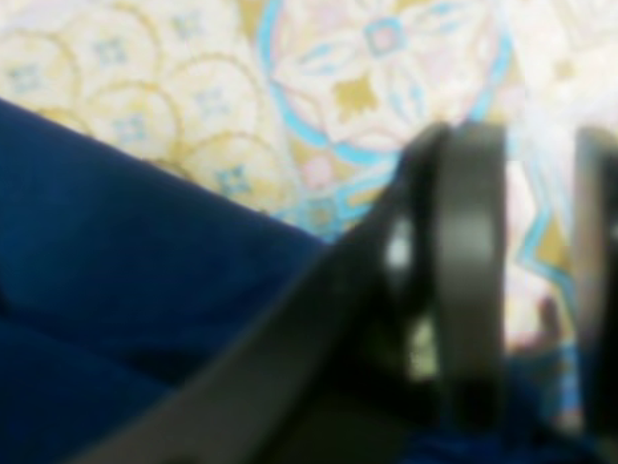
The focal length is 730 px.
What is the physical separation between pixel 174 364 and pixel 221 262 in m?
0.034

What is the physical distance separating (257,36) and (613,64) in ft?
0.401

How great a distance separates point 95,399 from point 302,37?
0.131 m

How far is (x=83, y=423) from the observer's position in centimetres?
24.7

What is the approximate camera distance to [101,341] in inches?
10.01

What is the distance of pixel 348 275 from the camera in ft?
0.291

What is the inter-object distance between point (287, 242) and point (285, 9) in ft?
0.264

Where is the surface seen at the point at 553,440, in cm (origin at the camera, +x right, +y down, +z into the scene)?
(6.7, 5.8, 19.3)

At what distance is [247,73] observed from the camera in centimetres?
26.1

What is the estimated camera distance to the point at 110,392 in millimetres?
248

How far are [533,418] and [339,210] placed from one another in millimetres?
94

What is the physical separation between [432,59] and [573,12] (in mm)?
52

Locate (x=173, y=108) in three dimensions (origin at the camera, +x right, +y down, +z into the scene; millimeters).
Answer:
(-42, -41, 264)

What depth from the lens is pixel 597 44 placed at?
0.236 meters

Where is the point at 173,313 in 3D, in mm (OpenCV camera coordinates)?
(-39, 25, 252)

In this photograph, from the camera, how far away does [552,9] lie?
0.791ft

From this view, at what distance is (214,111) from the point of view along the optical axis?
262 millimetres

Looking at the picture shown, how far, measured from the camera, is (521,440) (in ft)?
0.640
